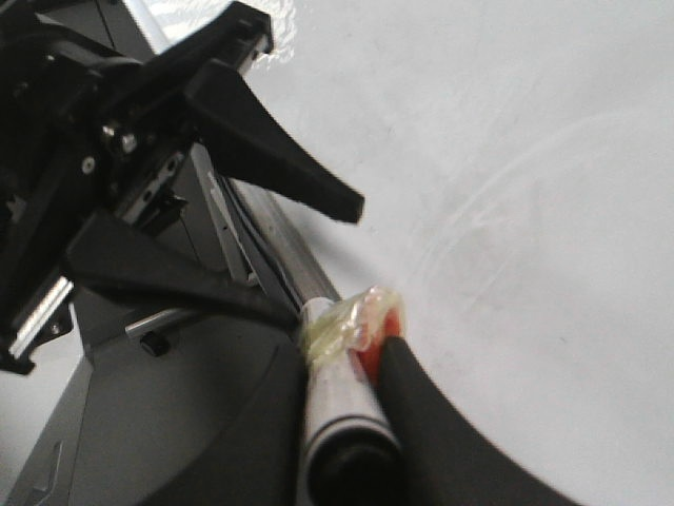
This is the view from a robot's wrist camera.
Query: depth from camera for the surface at (x=572, y=113)
Give it in mm. Number only.
Result: 222
Query: Depth estimate for the surface at (x=415, y=117), please. Give it in mm. Number only.
Result: 278
Query: Which is further off, the surface at (x=309, y=329) or the surface at (x=284, y=241)?
Result: surface at (x=284, y=241)
Query: What depth would a depth sensor at the camera report for the surface at (x=399, y=148)? Give it in mm. Number only.
Result: 280
Query: Estimate the distance that separates the surface at (x=309, y=329) and the surface at (x=399, y=148). Give it in mm. Number only.
Result: 180
